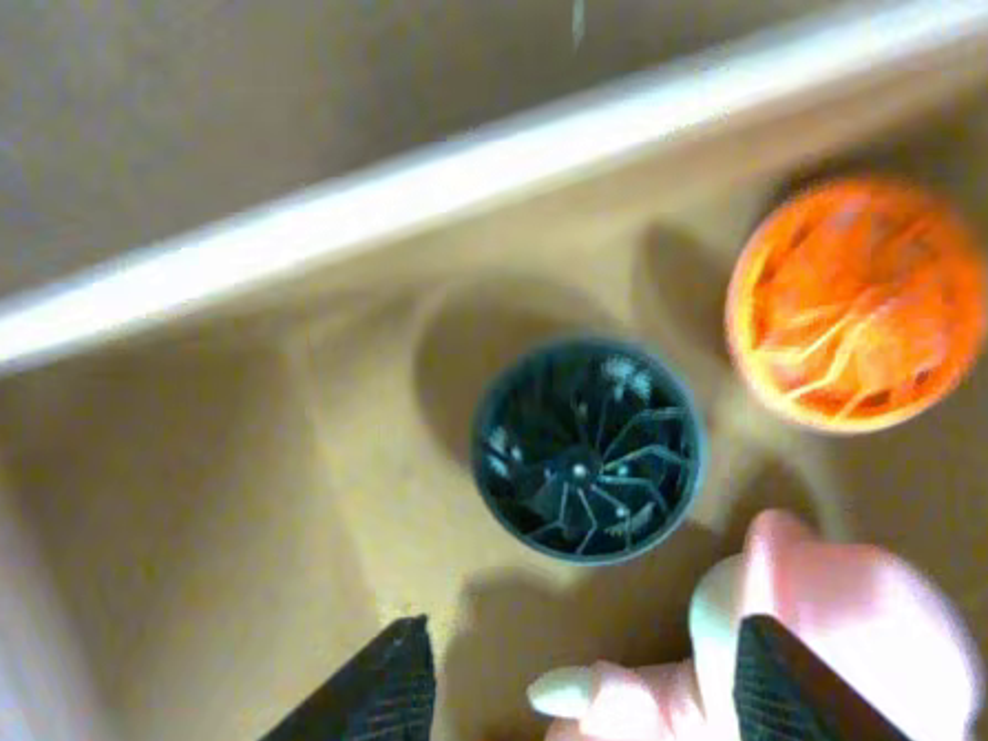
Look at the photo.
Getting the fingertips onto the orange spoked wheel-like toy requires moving 5.6cm right, 2.7cm up and 7.2cm forward.
